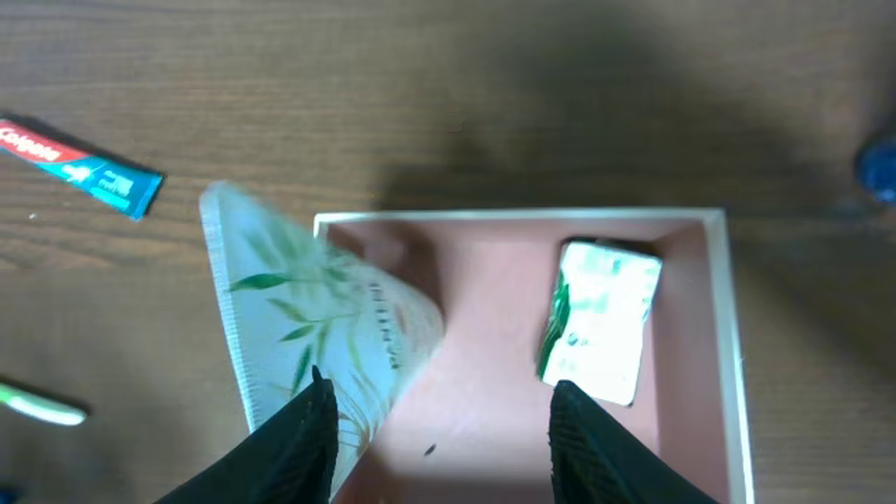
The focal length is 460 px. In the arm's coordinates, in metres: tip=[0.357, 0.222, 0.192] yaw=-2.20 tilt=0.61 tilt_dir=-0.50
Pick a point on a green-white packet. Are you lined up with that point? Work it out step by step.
Green-white packet: at (322, 312)
Going straight down, the gripper lands at: (474, 358)
Gap right in the picture ≈ -0.036 m
Gap up in the picture ≈ 0.022 m
Picture right, in the arm's axes = (cos(yaw), sin(yaw)) = (cos(-2.20), sin(-2.20)) = (-0.589, -0.808)
Picture up, in the arm's axes = (-sin(yaw), cos(yaw)) = (0.808, -0.589)
Move = gap right · picture right + gap up · picture up = -0.036 · (-0.589, -0.808) + 0.022 · (0.808, -0.589) = (0.039, 0.016) m
Goal = tip + move = (0.357, 0.222) + (0.039, 0.016) = (0.396, 0.238) m
Distance to move = √(0.039² + 0.016²) = 0.042 m
Lined up (within 0.02 m)? 0.042 ≥ 0.02, so no
